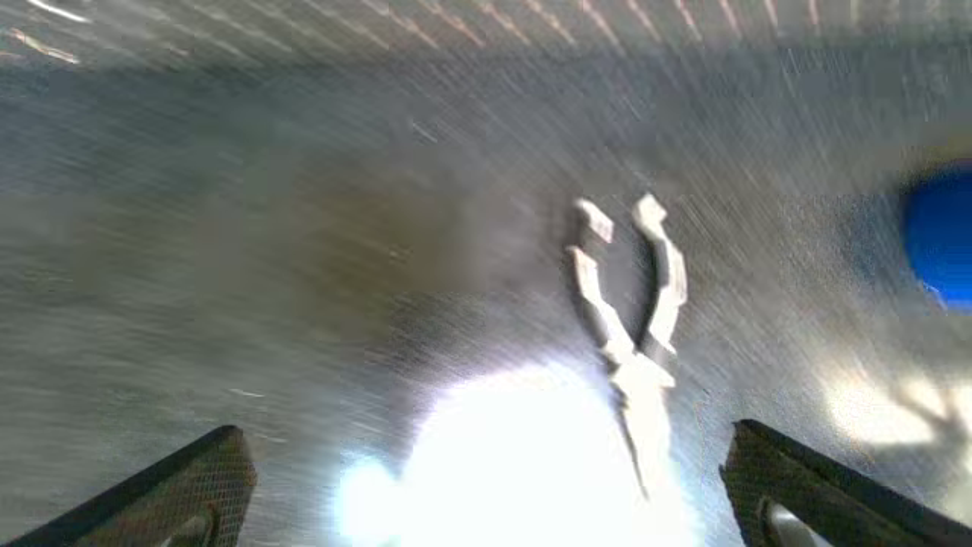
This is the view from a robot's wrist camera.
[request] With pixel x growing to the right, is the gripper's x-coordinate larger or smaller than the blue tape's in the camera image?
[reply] Smaller
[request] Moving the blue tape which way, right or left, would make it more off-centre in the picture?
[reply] Right
